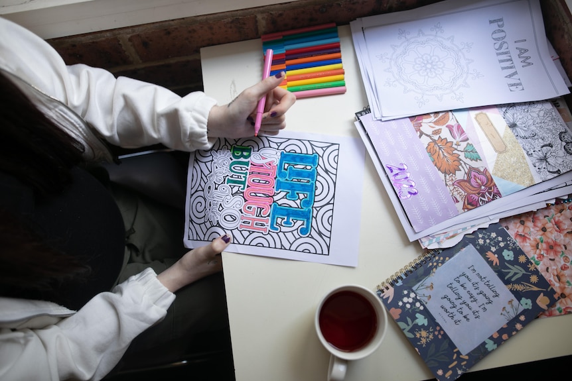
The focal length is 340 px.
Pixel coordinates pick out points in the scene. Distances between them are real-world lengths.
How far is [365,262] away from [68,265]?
1.60 ft

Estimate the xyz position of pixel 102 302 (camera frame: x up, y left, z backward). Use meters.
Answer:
(-0.19, 0.31, -0.59)

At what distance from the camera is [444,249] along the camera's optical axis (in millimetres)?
625

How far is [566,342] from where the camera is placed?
0.59m

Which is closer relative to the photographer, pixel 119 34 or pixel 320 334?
pixel 320 334

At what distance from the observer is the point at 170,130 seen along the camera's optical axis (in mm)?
671

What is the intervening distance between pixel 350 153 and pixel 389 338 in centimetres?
34

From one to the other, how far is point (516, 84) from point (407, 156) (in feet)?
0.87

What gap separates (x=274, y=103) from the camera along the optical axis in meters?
0.69

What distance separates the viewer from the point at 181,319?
28.4 inches

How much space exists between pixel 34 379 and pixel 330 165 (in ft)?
1.90

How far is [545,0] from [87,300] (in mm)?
1081

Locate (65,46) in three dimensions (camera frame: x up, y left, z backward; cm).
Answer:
(31, 48, -74)

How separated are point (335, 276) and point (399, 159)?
0.26 metres

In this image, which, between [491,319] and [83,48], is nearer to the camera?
[491,319]

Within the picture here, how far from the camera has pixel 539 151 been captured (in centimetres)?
65

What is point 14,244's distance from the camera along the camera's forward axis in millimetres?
439

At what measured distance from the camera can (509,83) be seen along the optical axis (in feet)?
2.23

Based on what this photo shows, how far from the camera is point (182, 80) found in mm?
938

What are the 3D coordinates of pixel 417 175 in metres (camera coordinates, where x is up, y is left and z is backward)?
(0.03, -0.25, -0.65)
